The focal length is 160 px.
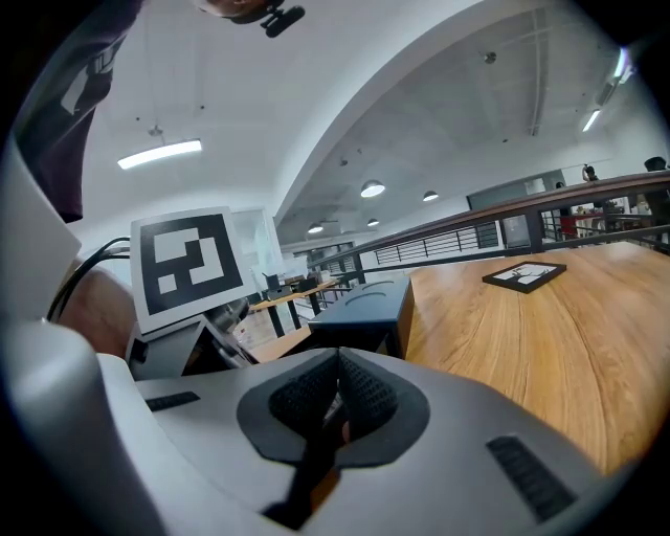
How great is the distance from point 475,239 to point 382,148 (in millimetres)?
4992

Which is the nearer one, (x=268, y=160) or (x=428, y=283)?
(x=428, y=283)

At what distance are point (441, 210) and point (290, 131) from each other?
20.688 ft

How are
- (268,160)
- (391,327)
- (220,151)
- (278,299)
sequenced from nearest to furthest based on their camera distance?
1. (391,327)
2. (278,299)
3. (220,151)
4. (268,160)

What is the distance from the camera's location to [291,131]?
82.22 inches

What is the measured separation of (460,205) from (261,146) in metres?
6.923

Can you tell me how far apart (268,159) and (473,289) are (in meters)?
4.436

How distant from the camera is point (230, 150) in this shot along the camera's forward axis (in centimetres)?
253.4

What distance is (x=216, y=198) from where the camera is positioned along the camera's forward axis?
2.871 m

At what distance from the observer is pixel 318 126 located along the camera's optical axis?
4.875ft

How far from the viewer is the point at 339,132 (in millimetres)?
1444

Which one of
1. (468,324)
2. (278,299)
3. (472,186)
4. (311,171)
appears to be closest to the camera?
(468,324)

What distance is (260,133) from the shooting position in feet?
8.172

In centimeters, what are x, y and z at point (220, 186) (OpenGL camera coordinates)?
(-264.8, 185.9, -290.4)

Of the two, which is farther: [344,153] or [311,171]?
[344,153]

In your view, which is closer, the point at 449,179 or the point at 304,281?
the point at 304,281

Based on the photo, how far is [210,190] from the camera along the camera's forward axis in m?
2.803

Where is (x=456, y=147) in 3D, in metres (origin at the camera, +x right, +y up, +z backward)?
(3.829, 3.869, -3.579)

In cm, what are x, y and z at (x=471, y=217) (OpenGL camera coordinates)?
(72.6, 27.6, -68.1)

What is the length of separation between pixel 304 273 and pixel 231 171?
130.42 inches

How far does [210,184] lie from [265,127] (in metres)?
1.747

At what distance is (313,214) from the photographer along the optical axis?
6.440 metres

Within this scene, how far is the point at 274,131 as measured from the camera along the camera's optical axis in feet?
8.381
